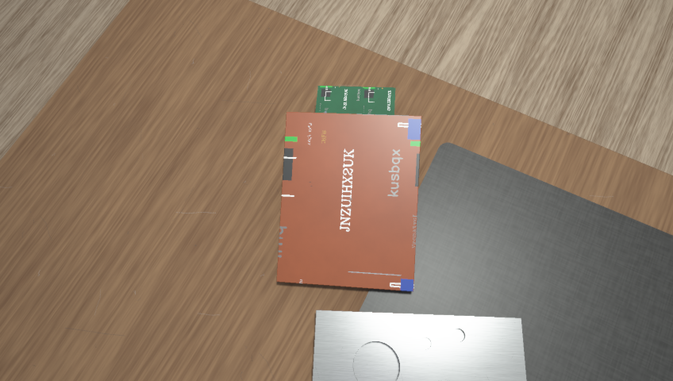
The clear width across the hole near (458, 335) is 1.4 centimeters.
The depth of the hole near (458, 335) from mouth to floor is 0.6 centimeters.
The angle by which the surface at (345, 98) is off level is 0 deg.
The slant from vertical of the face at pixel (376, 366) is 90 deg.
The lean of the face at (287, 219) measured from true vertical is 74 deg.
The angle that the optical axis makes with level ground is 71 deg.
